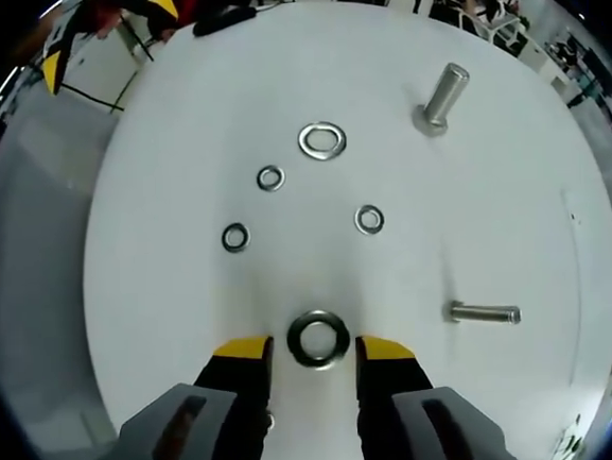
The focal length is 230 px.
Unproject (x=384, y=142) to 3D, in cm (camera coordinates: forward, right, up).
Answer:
(15.4, 5.9, 6.6)

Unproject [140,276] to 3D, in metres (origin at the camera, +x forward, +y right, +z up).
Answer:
(0.130, -0.121, -0.033)

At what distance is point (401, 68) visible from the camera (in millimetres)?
187

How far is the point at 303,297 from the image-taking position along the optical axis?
12.5 cm

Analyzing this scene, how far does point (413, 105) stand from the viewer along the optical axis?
0.168m

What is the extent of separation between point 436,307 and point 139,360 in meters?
0.214

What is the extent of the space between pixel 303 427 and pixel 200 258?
12.9 cm

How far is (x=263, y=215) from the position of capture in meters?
0.140

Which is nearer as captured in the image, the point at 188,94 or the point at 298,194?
the point at 298,194

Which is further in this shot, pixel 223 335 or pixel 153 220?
pixel 153 220

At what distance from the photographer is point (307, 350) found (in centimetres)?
11.7

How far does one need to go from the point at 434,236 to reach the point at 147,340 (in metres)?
0.213

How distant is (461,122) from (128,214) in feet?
1.031

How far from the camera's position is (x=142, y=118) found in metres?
0.177

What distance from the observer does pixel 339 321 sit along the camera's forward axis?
0.397ft

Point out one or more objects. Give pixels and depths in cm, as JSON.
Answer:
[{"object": "large washer", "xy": [317, 339], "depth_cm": 11.8}]

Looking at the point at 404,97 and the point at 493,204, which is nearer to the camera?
the point at 493,204

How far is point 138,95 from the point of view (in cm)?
19.4
